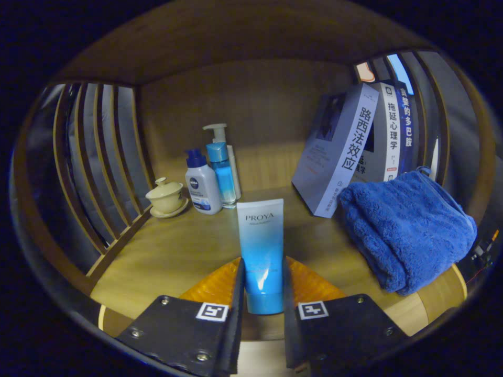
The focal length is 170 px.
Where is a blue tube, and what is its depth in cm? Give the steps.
Position in the image: (261, 251)
Endpoints: (243, 259), (283, 256)
Size in pixels = √((283 - 243)² + (259 - 256)²) = 40 px
Physical size ≈ 3.3 cm
Depth = focal length · physical size / size in pixels = 170 · 3.3 / 40 = 14.0 cm
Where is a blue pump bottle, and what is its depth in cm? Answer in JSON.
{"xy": [220, 170], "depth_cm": 30.2}
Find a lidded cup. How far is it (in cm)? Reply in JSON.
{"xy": [166, 196], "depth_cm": 28.8}
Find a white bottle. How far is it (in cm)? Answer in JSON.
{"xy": [202, 188], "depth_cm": 28.8}
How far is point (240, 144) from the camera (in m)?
0.35
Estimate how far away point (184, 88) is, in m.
0.27
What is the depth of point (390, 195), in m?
0.17
